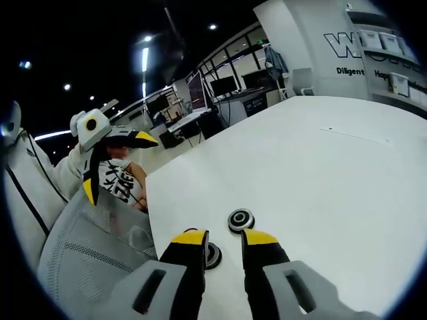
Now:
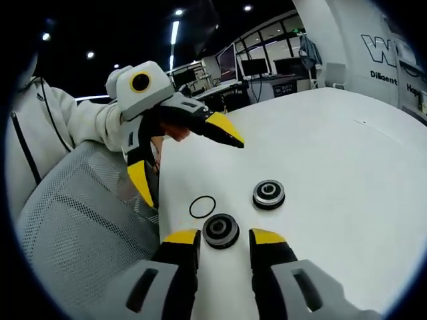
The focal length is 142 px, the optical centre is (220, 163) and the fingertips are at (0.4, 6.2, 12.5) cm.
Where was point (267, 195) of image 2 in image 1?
[238, 223]
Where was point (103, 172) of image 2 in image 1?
[99, 216]
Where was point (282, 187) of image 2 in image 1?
[251, 214]
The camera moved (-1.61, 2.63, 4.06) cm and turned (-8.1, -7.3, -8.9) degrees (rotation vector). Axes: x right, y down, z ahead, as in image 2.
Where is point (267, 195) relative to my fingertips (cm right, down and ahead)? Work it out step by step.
Match in image 1: (238, 223)
Lens distortion: too large to triangulate
Depth: about 16.6 cm
Right of the camera: about 5.8 cm
Down from the camera: about 4.0 cm
Offset = (right, down, depth) - fingertips = (5.8, 4.0, 16.6) - (0.4, 6.2, 12.5) = (5.4, -2.2, 4.1) cm
Would the fingertips close on that exact spot? no
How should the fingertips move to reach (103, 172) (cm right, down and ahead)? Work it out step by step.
Match in image 1: (99, 216)
Lens distortion: too large to triangulate
Depth: about 20.5 cm
Right of the camera: about -22.5 cm
Down from the camera: about 1.6 cm
Offset = (right, down, depth) - fingertips = (-22.5, 1.6, 20.5) - (0.4, 6.2, 12.5) = (-22.9, -4.6, 8.0) cm
Would the fingertips close on that exact spot? no
